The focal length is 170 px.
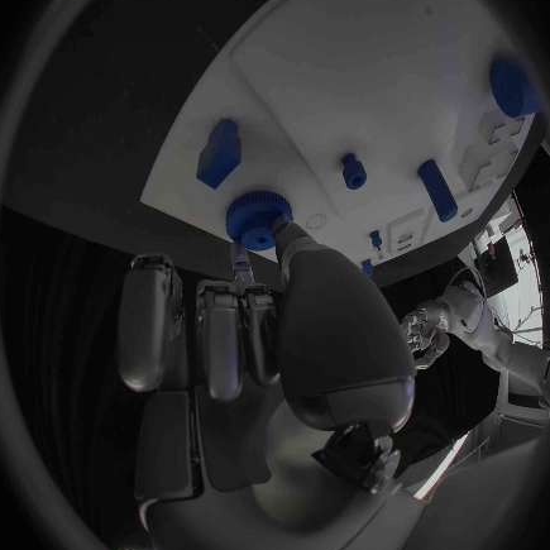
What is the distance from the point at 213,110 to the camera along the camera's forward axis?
2.66 inches

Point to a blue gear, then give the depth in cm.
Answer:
(256,218), 13.1 cm

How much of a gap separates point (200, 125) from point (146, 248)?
15.8 centimetres

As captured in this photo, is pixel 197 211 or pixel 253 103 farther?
pixel 197 211

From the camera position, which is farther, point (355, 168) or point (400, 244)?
point (400, 244)

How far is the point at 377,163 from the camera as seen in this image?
95 millimetres

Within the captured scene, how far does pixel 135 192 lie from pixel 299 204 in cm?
14.0

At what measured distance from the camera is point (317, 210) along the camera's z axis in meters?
0.156

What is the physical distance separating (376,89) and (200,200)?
0.131 m

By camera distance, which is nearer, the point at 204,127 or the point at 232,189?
the point at 204,127

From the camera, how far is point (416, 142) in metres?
0.076

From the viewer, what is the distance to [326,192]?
0.117 m

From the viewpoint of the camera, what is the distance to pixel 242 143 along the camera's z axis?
0.288 feet

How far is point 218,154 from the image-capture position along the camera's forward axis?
2.60 inches

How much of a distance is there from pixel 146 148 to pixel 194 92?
0.048 m

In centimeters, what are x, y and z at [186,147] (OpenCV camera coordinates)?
(-5.3, -6.0, 8.2)

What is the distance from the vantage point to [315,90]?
0.057 m

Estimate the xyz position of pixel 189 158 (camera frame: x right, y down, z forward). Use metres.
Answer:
(-0.054, -0.057, 0.089)
